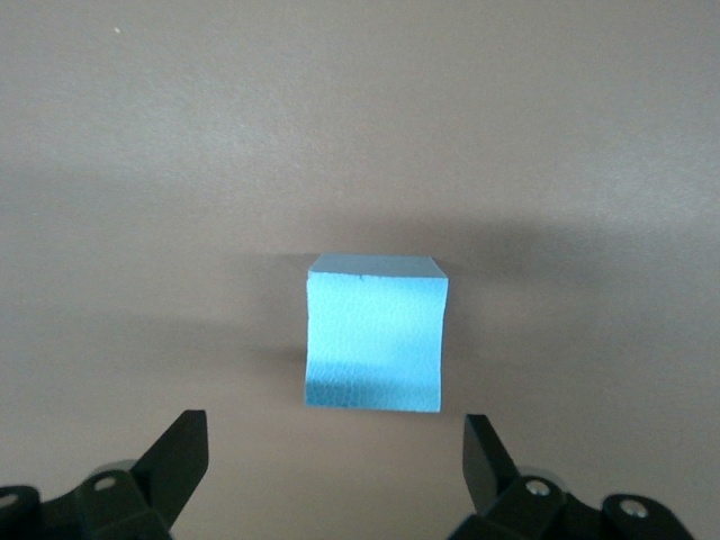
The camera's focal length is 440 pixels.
(1) How far is pixel x=413, y=102 from where the picture was taken in meters?
Solution: 0.224
(2) How far is pixel x=117, y=318 from where the picture was taken in meters?
Solution: 0.246
(3) How far is the block located at x=375, y=338 from where the picture was taken in meters?
Solution: 0.195
(4) How far is pixel x=646, y=388 from where the picture was taken in meters?
Solution: 0.254
(5) How far is pixel x=212, y=359 from where the picture was taken in meters?
Solution: 0.251
